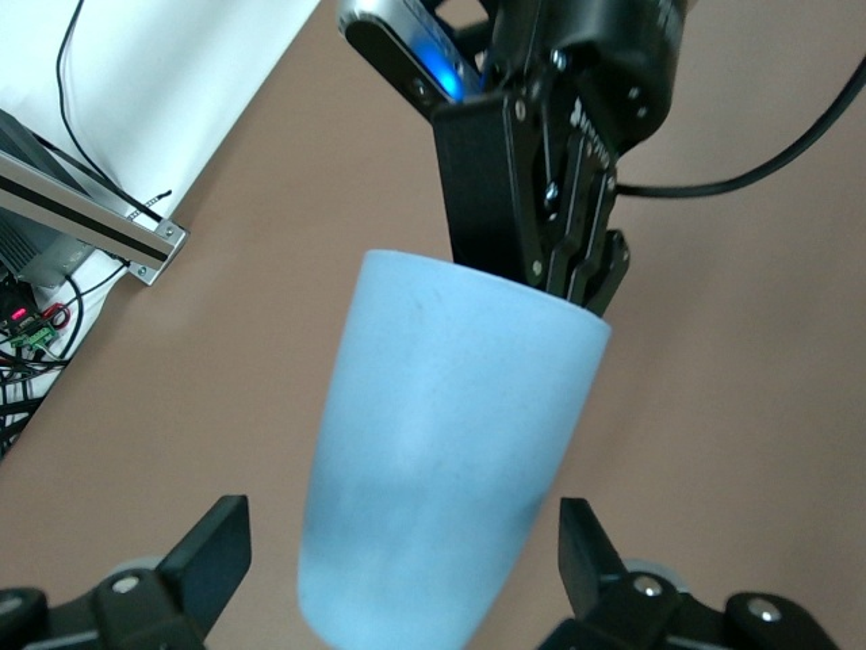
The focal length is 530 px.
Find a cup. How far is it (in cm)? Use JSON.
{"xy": [448, 448], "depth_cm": 16.0}
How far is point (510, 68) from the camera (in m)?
0.188
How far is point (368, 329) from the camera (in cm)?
17.2
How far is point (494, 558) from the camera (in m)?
0.172
